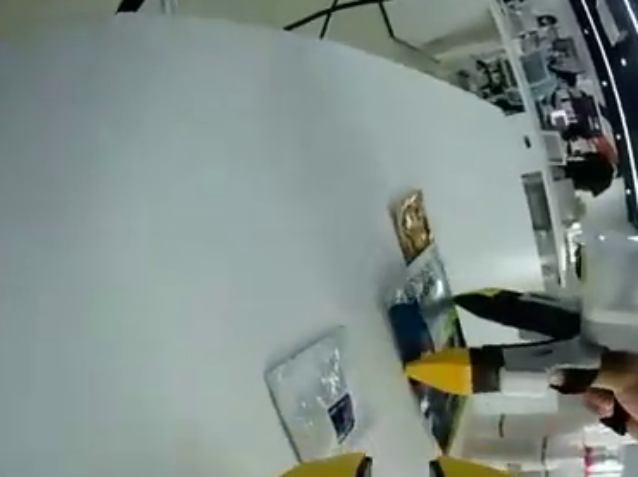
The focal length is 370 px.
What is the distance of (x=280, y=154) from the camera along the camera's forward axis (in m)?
0.190

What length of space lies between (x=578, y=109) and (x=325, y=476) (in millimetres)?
5206

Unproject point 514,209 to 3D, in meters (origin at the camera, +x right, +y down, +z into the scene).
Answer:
(0.408, -0.073, 0.693)

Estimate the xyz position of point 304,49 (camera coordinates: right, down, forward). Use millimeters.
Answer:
(-16, -128, 224)

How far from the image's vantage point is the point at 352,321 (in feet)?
0.681

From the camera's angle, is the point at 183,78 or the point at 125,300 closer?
the point at 125,300

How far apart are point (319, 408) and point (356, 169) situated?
15.3cm

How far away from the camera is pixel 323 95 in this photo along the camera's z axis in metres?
0.231

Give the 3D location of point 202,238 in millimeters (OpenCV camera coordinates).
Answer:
(-48, -1, 146)

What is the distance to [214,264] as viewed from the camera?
0.148 metres

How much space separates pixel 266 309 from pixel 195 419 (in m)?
0.059

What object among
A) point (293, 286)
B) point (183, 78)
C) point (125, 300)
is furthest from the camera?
point (293, 286)

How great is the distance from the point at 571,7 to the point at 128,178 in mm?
6337

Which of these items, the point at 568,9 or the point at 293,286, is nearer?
the point at 293,286

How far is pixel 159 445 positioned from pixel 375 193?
0.206 meters

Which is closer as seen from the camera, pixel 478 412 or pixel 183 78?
pixel 183 78

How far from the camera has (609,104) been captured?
153.78 inches

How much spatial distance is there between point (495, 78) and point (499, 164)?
383.8 centimetres

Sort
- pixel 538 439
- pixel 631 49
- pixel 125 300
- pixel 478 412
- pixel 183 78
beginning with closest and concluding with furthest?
1. pixel 125 300
2. pixel 183 78
3. pixel 538 439
4. pixel 478 412
5. pixel 631 49

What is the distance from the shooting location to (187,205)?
0.469 feet

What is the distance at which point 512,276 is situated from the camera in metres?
0.558

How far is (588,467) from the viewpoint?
239mm

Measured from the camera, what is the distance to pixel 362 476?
8.9 cm
